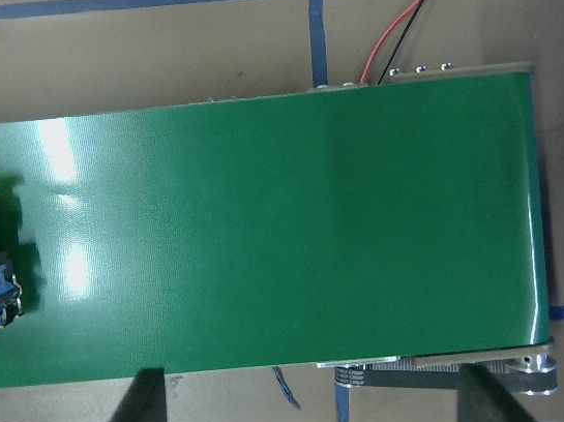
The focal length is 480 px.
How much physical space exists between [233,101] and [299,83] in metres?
0.086

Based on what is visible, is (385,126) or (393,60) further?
(393,60)

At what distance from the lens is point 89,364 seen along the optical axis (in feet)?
0.892

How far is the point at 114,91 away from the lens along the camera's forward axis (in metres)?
0.337

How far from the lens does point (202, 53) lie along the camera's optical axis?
1.098ft

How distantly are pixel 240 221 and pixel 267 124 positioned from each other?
5.6 cm

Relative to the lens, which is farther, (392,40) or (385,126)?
(392,40)

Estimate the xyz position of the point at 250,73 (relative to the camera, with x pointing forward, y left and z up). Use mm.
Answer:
(335, 22, 96)

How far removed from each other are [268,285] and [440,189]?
109 mm

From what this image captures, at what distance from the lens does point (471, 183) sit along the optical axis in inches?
10.55

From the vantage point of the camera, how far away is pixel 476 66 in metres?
0.332

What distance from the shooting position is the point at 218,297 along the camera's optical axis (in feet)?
0.889

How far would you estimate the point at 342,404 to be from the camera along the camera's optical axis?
1.138 feet

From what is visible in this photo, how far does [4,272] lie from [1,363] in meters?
0.055

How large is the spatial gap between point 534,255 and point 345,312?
0.110 meters

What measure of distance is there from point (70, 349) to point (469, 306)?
0.739ft

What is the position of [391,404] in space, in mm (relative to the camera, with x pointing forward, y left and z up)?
(346, -78, -138)

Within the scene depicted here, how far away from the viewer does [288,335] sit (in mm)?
271

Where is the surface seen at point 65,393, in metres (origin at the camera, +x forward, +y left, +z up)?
(0.349, 0.157, -0.133)

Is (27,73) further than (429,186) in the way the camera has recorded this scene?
Yes

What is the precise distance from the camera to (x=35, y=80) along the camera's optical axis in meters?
0.337
